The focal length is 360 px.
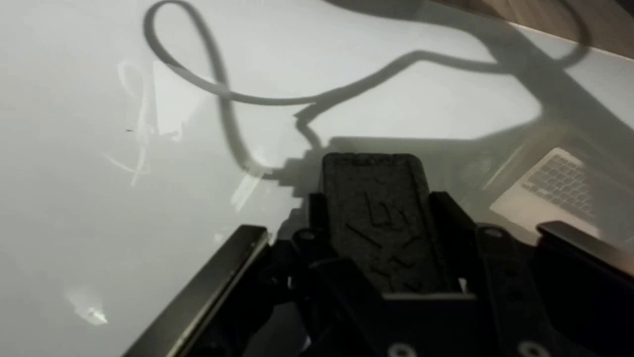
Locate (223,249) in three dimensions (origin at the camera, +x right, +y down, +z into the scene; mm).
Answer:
(-29, 22, 114)

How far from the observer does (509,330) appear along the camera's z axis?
75 millimetres

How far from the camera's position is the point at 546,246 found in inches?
4.66

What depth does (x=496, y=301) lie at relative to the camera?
86mm

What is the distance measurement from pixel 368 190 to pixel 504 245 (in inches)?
2.43

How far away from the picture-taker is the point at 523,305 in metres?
0.09

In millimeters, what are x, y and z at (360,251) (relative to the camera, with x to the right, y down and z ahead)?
(17, 29, 143)

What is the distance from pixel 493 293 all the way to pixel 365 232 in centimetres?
6.5

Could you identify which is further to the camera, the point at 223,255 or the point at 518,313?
the point at 223,255

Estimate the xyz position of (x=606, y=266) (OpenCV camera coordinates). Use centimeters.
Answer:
(8.4, 2.6, 10.6)

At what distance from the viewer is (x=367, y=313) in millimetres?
81

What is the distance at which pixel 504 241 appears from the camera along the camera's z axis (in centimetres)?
12.1

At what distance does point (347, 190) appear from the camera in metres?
0.16

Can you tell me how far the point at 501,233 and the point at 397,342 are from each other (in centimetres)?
7.4

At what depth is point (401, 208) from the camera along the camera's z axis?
0.518ft

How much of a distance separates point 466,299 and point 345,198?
0.07m

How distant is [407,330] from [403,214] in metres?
0.08

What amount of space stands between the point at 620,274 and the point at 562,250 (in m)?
0.01

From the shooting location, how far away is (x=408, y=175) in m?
0.17
